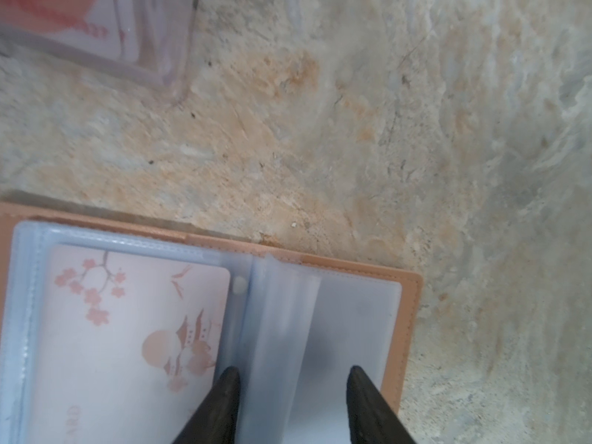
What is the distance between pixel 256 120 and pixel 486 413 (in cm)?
19.3

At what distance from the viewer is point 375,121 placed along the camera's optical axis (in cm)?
11.1

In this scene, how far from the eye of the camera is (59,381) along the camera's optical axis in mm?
75

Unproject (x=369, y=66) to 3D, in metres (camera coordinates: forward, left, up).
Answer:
(0.109, -0.031, 0.061)

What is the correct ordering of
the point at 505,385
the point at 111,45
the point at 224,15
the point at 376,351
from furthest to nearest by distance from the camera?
the point at 505,385 → the point at 376,351 → the point at 224,15 → the point at 111,45

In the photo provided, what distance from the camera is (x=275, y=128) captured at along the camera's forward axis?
10.0cm

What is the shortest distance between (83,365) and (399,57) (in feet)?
0.529

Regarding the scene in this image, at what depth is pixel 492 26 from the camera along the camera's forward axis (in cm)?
12.4

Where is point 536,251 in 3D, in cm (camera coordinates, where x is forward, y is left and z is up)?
(14.3, -13.6, -1.6)

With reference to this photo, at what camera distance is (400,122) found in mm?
114

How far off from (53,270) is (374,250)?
118 mm

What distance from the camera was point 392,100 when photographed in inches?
4.44

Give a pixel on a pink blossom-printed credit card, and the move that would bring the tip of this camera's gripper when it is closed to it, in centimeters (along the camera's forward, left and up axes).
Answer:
[119, 326], offset (-1.3, 5.7, 2.3)

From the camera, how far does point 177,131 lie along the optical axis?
9.1cm

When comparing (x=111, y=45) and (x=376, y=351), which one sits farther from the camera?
(x=376, y=351)

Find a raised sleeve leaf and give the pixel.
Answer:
(285, 307)

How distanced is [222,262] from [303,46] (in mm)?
84

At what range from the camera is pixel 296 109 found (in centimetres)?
10.2
